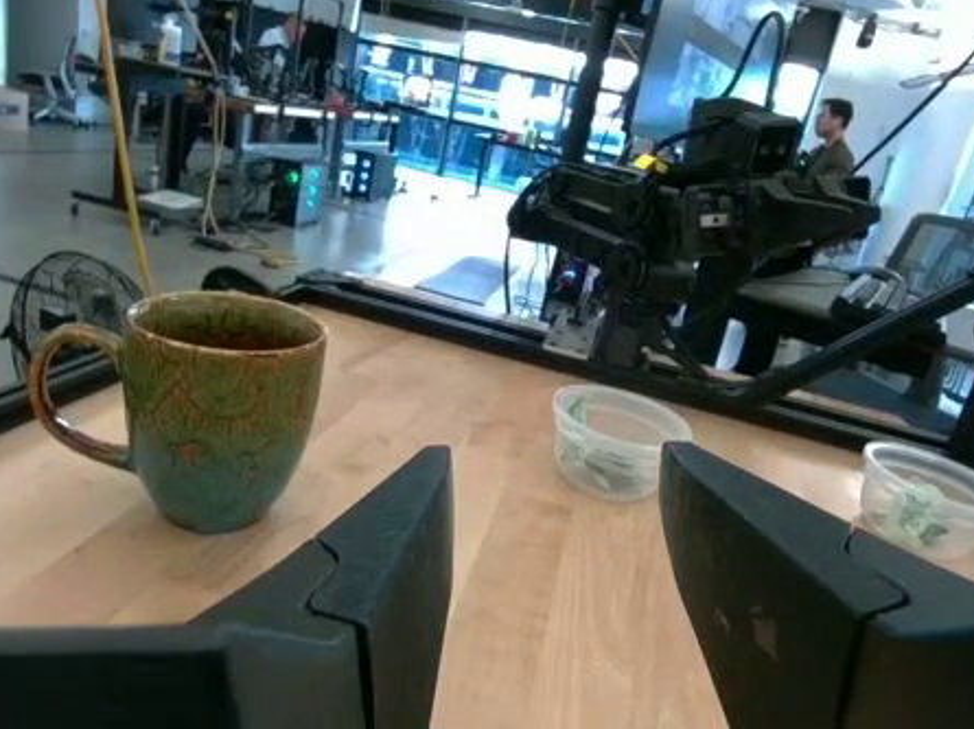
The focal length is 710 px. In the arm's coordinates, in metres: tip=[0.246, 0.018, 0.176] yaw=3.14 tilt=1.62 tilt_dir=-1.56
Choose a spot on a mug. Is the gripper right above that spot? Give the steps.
Mug: pixel (215, 353)
Spot straight below the gripper: below the image
Error right in the image ≈ -0.126 m
Error up in the image ≈ 0.226 m
Image right, in the arm's axes = (cos(yaw), sin(yaw)) = (cos(3.14), sin(3.14)) = (-1.000, 0.002)
Image up, in the arm's axes = (-sin(yaw), cos(yaw)) = (-0.002, -1.000)
Move = error right × image right + error up × image up = -0.126 × (-1.000, 0.002) + 0.226 × (-0.002, -1.000) = (0.126, -0.226) m
Goal = tip + move = (0.246, 0.018) + (0.126, -0.226) = (0.372, -0.208) m
Distance to move = √(0.126² + (-0.226)²) = 0.259 m
Lined up (within 0.02 m)? 0.259 ≥ 0.02, so no
